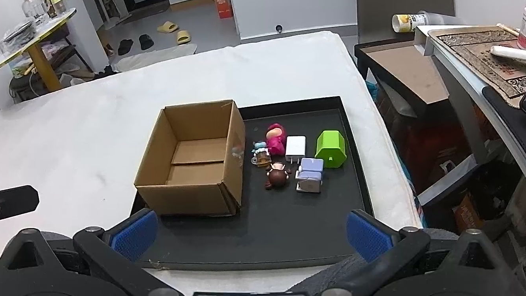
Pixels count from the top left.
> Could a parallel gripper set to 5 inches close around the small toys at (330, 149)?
Yes.
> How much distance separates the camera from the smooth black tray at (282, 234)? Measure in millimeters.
The smooth black tray at (282, 234) lies at roughly 415 millimeters from the camera.
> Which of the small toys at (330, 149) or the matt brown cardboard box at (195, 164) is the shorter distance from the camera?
Looking at the small toys at (330, 149) and the matt brown cardboard box at (195, 164), the camera sits closer to the small toys.
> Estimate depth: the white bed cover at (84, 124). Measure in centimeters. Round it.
Seen from the camera, the white bed cover at (84, 124) lies at a depth of 74 centimeters.
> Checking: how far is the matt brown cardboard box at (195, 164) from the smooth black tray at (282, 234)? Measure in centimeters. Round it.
The matt brown cardboard box at (195, 164) and the smooth black tray at (282, 234) sit about 21 centimeters from each other.
